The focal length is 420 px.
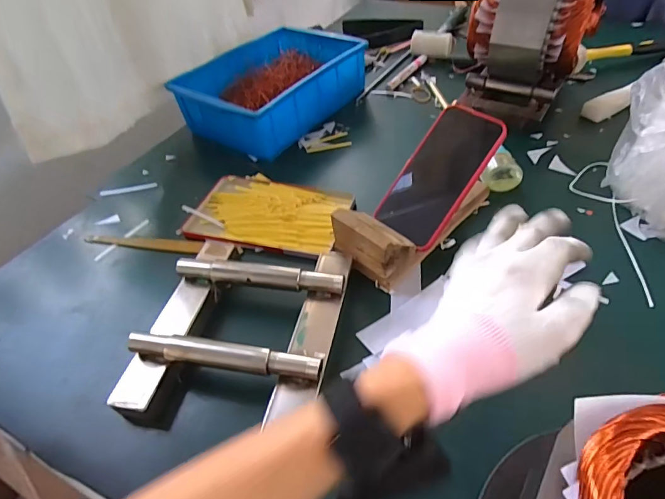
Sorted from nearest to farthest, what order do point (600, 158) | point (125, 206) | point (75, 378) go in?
point (75, 378)
point (600, 158)
point (125, 206)

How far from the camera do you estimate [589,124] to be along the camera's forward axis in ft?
2.035

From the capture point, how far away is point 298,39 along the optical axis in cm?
76.3

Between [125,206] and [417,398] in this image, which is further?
[125,206]

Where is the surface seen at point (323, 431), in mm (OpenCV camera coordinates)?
(-4, 92, 213)

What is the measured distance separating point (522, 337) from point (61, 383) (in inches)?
16.79

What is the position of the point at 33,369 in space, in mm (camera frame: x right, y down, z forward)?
(-297, 120, 444)

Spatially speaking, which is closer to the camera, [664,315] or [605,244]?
[664,315]

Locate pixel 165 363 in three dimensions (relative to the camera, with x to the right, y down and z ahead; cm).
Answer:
(-15.0, 10.3, 39.1)

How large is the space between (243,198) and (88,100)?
0.219 metres

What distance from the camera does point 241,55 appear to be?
73.5cm

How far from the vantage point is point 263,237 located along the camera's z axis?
519 mm

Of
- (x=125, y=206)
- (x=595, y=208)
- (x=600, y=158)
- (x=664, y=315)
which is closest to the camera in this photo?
(x=664, y=315)

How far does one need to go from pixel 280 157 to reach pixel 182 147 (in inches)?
7.28

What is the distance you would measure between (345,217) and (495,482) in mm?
272

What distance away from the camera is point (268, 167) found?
63.4cm

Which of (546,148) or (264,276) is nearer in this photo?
(264,276)

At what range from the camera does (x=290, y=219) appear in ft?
1.759

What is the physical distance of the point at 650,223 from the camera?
45.8 cm

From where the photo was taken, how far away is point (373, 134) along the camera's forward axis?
0.686 m

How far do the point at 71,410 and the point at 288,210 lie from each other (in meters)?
0.306

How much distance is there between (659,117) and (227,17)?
644 millimetres

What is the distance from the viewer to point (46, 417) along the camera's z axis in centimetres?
41.1
